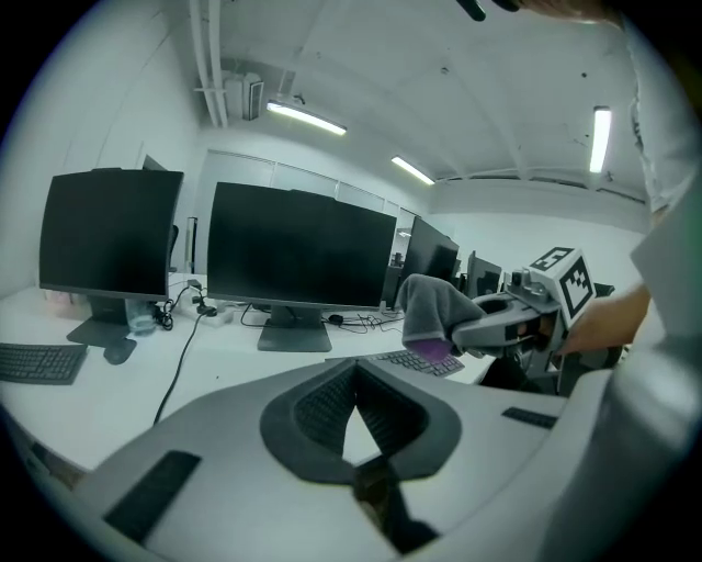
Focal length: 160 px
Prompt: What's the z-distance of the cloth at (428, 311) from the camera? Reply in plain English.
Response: About 171 millimeters.

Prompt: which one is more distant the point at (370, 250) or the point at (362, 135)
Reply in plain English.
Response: It would be the point at (362, 135).

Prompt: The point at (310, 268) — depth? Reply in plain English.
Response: Estimated at 463 millimeters.

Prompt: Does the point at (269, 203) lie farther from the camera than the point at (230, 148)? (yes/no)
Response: No.

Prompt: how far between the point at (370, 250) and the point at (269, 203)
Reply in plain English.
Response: My estimate is 320 millimeters.

